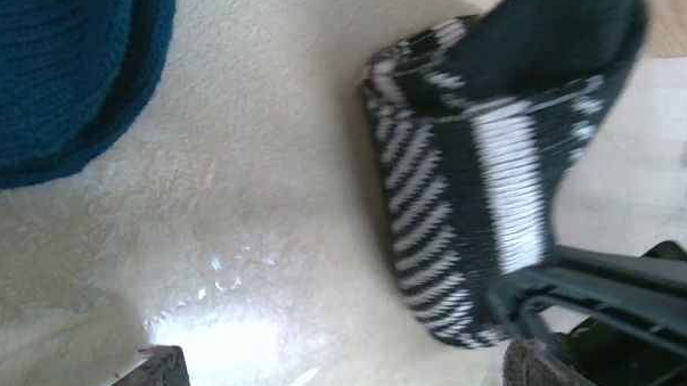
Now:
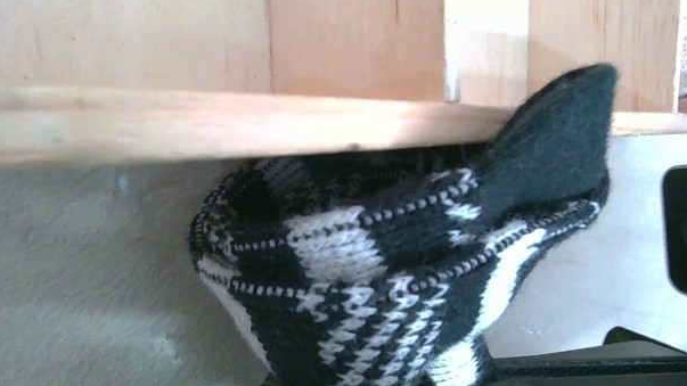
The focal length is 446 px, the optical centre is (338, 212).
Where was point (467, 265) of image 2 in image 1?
moved
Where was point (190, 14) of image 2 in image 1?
out of view
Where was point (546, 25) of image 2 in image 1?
out of view
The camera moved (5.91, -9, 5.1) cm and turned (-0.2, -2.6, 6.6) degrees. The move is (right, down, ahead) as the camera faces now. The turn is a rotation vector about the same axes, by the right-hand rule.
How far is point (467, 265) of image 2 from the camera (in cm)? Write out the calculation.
Same point in image 1: it moved, so can't triangulate
Depth by eye ~ 6.1 cm
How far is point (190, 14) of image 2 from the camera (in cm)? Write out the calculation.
Same point in image 1: out of view, so can't triangulate
Depth by eye ~ 8.6 cm
